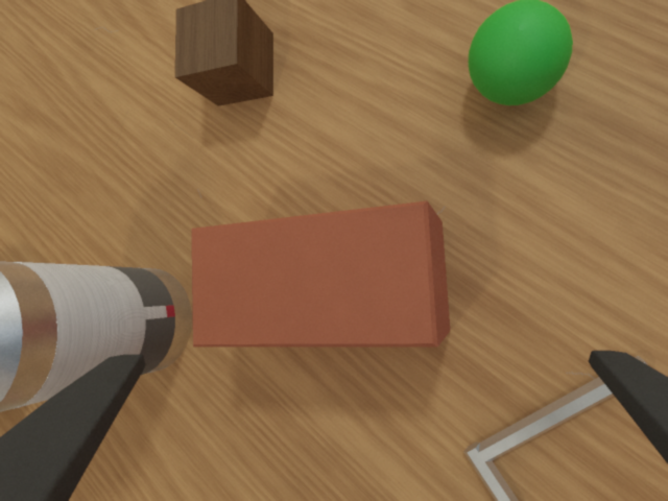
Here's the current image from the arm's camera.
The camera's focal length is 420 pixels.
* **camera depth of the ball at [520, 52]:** 0.169 metres.
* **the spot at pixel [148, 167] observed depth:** 0.285 metres.
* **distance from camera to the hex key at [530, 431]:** 0.187 metres.
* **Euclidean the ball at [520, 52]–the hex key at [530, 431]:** 0.162 metres.
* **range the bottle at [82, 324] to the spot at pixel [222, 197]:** 0.107 metres.
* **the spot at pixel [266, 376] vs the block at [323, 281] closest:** The block at [323, 281].
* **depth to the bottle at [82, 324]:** 0.192 metres.
